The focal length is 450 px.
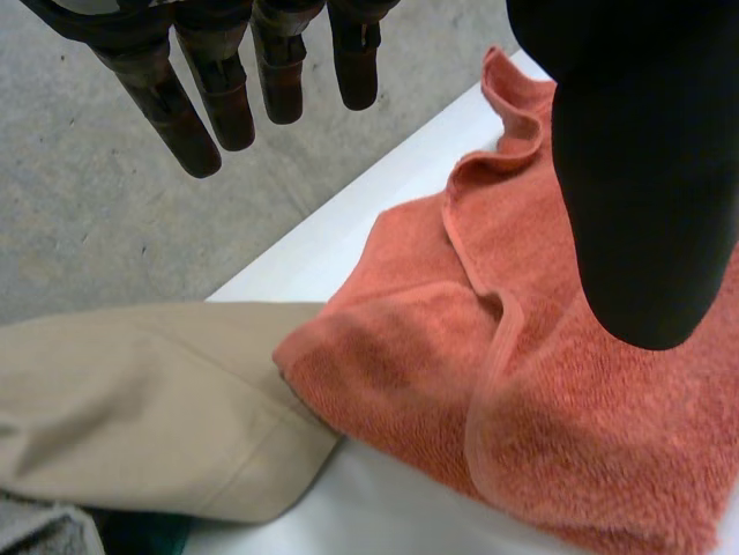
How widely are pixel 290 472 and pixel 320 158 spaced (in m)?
0.535

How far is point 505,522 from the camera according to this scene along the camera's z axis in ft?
0.611

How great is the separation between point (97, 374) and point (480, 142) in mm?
453

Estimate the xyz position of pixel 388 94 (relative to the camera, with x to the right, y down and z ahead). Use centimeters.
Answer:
(2.9, -29.8, 72.1)

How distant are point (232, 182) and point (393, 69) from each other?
0.317 metres

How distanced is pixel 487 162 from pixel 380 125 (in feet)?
1.219

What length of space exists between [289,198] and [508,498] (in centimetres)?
55.8

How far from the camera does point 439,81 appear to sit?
2.514 ft

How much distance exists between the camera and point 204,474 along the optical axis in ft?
0.665

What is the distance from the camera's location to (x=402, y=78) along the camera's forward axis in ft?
2.389

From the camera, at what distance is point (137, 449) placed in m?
0.193

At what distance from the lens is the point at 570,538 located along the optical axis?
16.9cm

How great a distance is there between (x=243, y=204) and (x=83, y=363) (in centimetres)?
43.7

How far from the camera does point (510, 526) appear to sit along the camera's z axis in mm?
184

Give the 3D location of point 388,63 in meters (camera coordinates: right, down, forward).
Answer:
(0.028, -0.344, 0.711)

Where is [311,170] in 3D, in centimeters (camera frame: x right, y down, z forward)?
(-8.8, -16.5, 67.5)

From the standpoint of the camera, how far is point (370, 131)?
715 mm

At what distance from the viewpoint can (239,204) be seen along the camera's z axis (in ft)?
2.048
